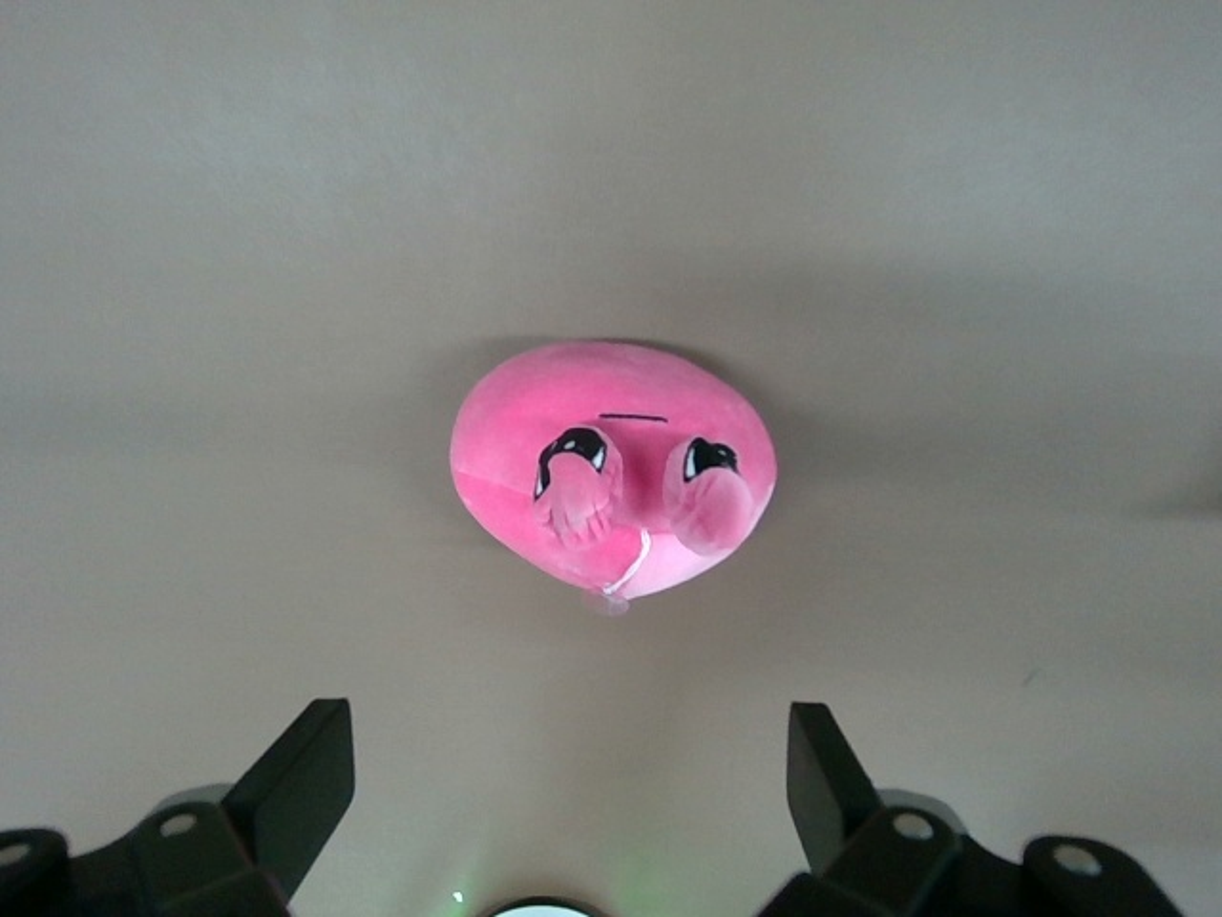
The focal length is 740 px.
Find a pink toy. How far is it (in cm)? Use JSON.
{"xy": [613, 463], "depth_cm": 34.5}
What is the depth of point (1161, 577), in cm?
56.9
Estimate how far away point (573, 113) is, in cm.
44.4
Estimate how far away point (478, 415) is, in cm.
42.1
